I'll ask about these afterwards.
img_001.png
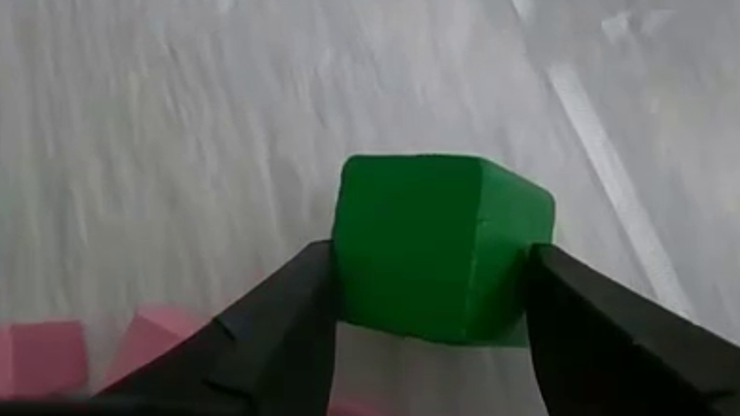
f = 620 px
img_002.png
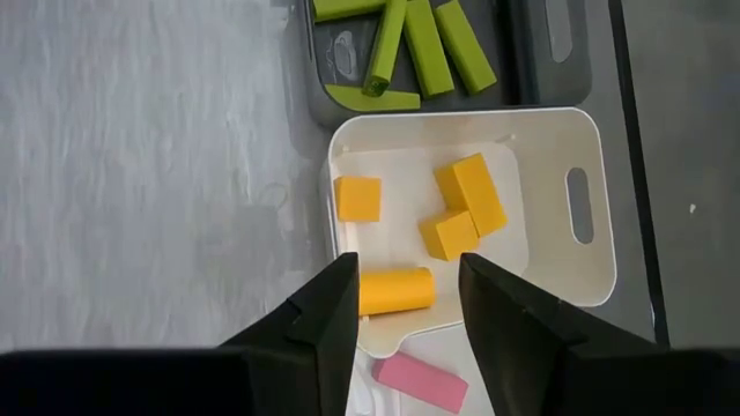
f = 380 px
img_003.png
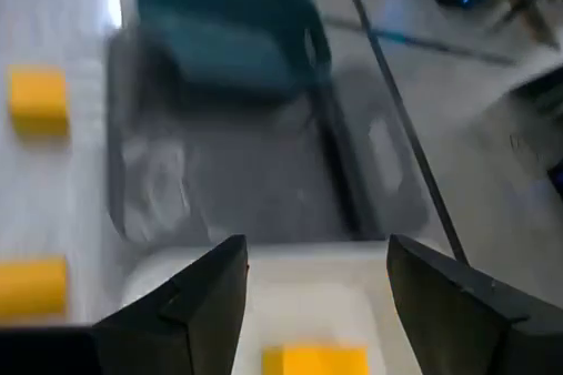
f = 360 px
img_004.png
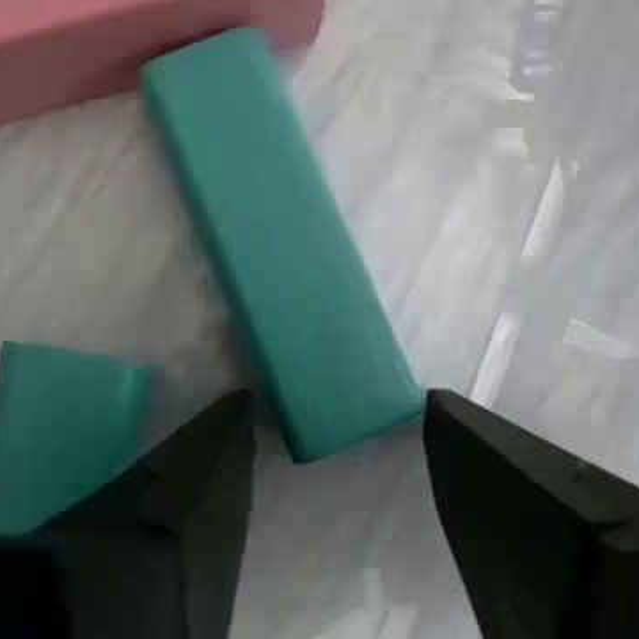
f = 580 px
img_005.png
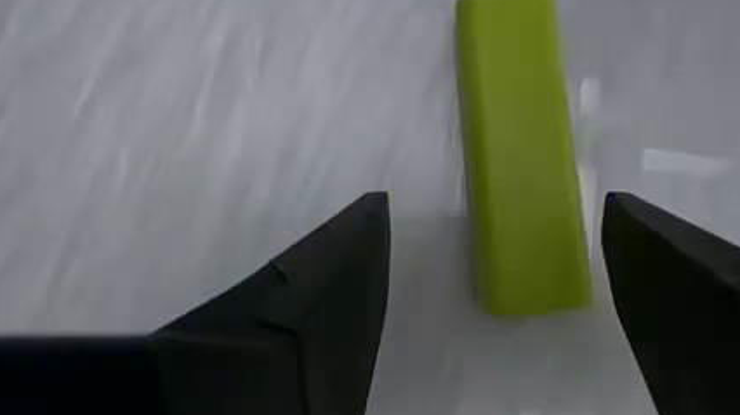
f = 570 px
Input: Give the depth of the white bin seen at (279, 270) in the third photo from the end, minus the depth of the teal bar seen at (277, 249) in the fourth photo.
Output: 16.5 centimeters
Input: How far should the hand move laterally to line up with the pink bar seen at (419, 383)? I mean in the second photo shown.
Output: 2.7 centimeters to the right
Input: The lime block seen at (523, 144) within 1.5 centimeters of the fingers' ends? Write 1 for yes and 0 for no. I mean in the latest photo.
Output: 0
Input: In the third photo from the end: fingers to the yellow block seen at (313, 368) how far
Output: 14.1 centimeters
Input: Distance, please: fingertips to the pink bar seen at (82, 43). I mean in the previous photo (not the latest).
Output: 8.0 centimeters
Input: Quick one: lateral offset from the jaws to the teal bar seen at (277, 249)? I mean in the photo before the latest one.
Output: 1.1 centimeters to the left
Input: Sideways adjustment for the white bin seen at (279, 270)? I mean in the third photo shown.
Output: 1.0 centimeters to the left
